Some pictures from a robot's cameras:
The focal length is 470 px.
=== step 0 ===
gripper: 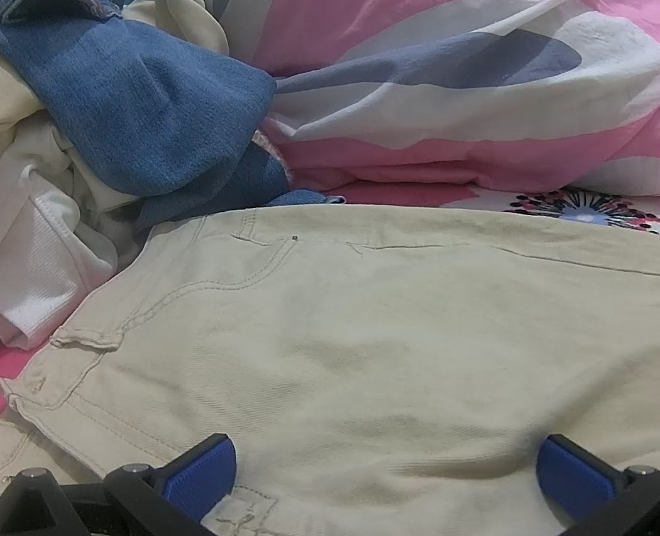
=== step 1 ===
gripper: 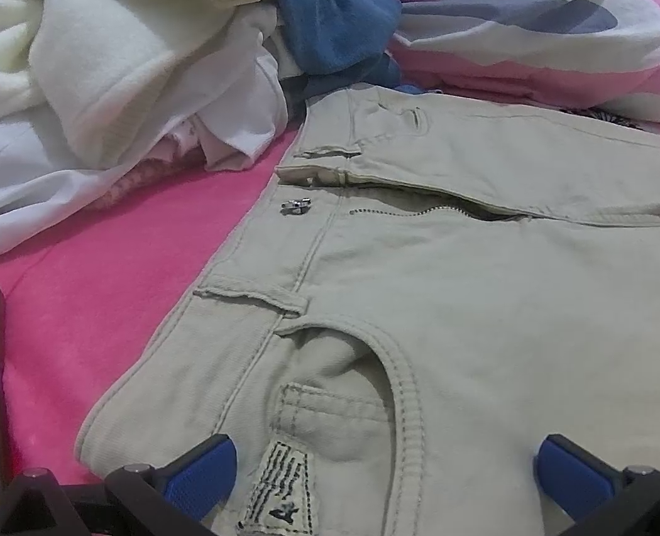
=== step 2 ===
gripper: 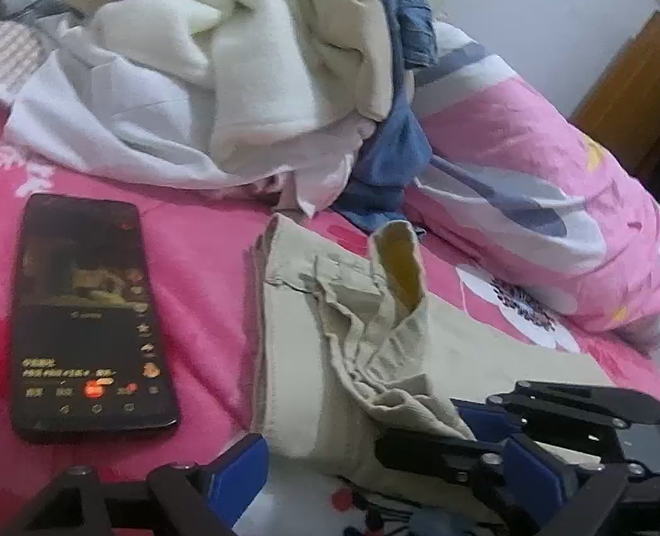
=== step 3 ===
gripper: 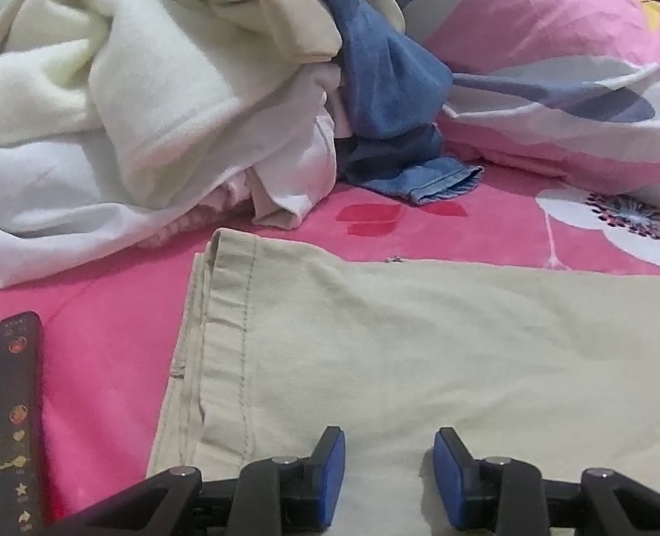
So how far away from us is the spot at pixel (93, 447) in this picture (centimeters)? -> It's roughly 16.6 cm from the lens.
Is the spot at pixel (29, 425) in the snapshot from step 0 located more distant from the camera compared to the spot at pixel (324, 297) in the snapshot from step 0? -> no
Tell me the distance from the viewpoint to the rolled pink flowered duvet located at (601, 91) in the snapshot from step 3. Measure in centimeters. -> Roughly 42.4 cm from the viewpoint.
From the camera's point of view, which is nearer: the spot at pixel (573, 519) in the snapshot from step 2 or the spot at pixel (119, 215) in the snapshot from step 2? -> It looks like the spot at pixel (573, 519) in the snapshot from step 2 is nearer.
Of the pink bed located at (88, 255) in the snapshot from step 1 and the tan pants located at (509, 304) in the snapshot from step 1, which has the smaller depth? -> Closer: the tan pants
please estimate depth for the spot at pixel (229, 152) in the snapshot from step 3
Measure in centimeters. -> It's roughly 31.7 cm from the lens.
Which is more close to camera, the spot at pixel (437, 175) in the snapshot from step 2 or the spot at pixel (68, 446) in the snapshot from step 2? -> The spot at pixel (68, 446) in the snapshot from step 2 is the nearer one.
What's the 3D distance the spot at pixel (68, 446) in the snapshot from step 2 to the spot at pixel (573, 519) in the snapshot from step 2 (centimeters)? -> I get 18.1 cm.
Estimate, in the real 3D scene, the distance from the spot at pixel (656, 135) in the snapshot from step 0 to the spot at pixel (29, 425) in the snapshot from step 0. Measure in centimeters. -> Approximately 46.4 cm.
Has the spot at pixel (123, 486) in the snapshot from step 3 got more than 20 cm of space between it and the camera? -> no
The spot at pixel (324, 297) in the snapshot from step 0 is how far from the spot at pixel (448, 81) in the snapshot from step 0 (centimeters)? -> 19.6 cm or so.
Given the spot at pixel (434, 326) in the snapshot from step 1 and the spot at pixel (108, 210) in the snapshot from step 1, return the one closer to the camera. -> Pretty sure it's the spot at pixel (434, 326) in the snapshot from step 1.
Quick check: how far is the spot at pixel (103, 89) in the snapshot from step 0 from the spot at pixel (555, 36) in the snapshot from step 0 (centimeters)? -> My estimate is 31.6 cm.
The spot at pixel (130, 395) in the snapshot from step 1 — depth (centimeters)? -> I'd say 14.8 cm.
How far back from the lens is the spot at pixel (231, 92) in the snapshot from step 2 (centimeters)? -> I'd estimate 35.8 cm.
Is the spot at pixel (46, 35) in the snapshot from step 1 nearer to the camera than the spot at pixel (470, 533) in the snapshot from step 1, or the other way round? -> Looks like the spot at pixel (470, 533) in the snapshot from step 1.
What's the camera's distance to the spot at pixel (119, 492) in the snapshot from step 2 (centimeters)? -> Estimated at 8.6 cm.
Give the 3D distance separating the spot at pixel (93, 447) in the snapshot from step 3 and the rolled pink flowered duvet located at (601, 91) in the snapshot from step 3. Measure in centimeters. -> Roughly 53.7 cm.
